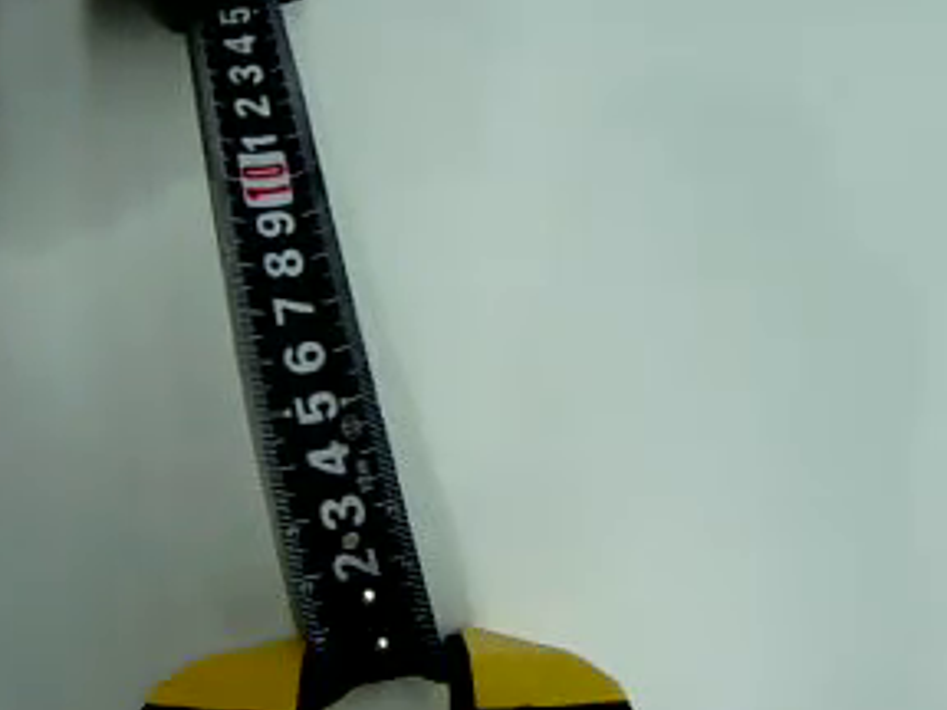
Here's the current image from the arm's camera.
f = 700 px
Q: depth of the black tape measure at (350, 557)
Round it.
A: 11 centimeters
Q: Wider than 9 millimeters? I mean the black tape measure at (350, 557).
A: Yes
